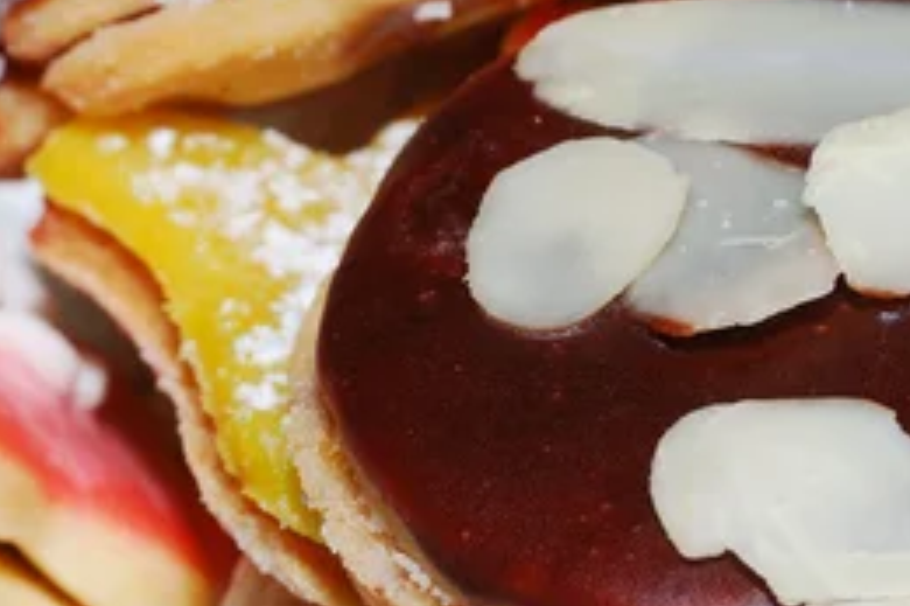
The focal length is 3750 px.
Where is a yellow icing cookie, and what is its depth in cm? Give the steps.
Position in the image: (225, 257)
Endpoints: (166, 117), (316, 534)
Span in the image = sqrt((316 - 166)^2 + (534 - 117)^2) = 443 px
Physical span: about 2.4 cm
Depth = focal length * physical span / span in the image = 3750 * 2.4 / 443 = 20.3 cm
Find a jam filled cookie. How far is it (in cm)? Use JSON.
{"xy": [792, 348], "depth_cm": 17.1}
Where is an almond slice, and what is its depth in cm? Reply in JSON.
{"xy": [775, 64], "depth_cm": 18.5}
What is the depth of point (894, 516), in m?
0.164
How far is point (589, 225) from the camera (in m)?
0.176
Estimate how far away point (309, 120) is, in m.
0.213
